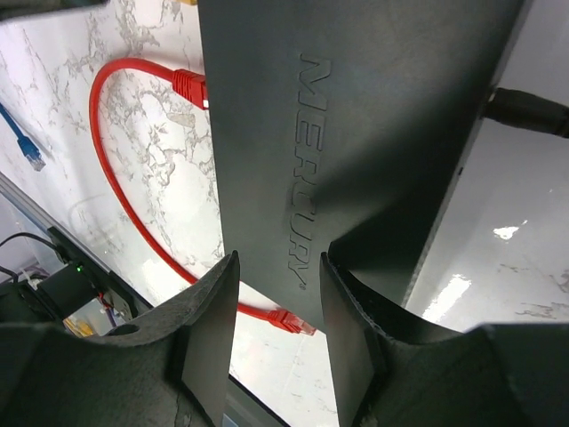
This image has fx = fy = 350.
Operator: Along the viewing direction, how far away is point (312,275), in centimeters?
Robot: The camera sees point (312,275) at a depth of 16.2 cm.
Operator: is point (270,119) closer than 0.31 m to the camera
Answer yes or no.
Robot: yes
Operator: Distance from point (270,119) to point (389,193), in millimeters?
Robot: From point (389,193) to point (270,119) it is 51 mm.
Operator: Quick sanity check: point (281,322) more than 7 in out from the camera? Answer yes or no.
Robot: yes
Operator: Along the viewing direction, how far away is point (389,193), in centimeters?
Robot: The estimated depth of point (389,193) from the camera is 11.4 cm.
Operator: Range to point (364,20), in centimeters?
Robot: Point (364,20) has a depth from the camera of 9.2 cm.
